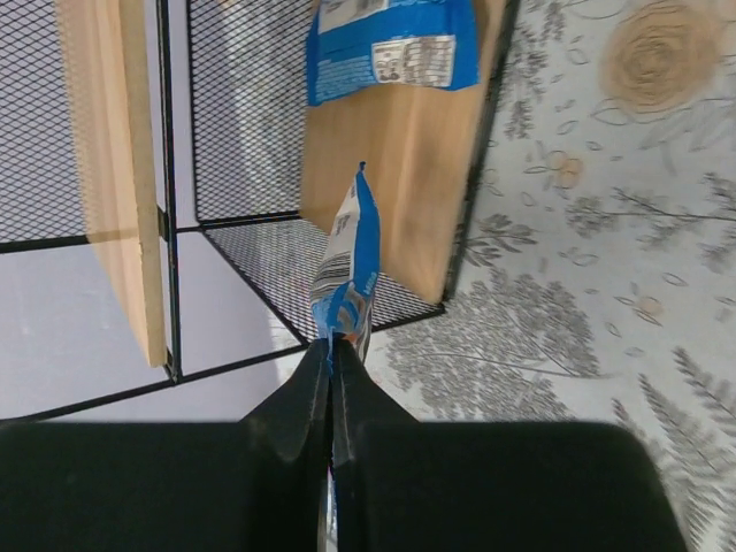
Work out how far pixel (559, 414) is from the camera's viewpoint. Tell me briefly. The depth of pixel (559, 414) is 24.5 centimeters.
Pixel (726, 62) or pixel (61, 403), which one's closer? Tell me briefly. Looking at pixel (61, 403) and pixel (726, 62), what sits nearer the lens is pixel (726, 62).
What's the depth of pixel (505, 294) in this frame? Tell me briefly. The depth of pixel (505, 294) is 25.7 centimeters.
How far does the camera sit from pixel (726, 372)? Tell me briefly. From where the picture was taken, pixel (726, 372) is about 18.4 centimeters away.
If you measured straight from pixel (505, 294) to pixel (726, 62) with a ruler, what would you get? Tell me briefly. Pixel (505, 294) and pixel (726, 62) are 12.9 centimeters apart.
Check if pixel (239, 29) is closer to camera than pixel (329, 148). no
